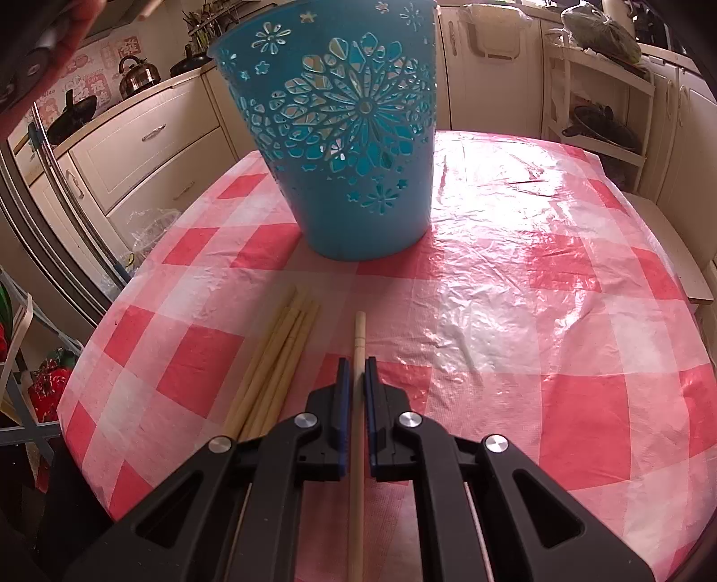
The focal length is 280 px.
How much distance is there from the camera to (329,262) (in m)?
0.187

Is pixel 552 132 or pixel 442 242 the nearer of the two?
pixel 442 242

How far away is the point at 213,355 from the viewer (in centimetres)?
15.3

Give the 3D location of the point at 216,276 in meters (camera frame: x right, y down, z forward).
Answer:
(-0.116, -0.019, 0.203)

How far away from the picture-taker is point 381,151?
122 millimetres

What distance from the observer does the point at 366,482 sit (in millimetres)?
96

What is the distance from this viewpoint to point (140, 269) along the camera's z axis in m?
0.239

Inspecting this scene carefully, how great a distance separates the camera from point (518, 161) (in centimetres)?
23.6

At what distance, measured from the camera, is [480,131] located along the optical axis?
84.2 centimetres

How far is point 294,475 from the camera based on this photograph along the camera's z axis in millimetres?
58

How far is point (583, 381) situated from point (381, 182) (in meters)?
0.147

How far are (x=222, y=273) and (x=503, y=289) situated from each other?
0.665 feet

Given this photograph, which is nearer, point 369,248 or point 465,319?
point 465,319

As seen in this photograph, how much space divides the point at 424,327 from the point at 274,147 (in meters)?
0.123

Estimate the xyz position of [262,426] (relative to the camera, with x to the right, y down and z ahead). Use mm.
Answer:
(-47, 62, 119)

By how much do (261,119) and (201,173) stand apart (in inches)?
51.72

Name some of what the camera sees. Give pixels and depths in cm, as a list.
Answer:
- blue basket [350, 148]: 11.8 cm
- plastic-covered checked tablecloth [515, 268]: 15.2 cm
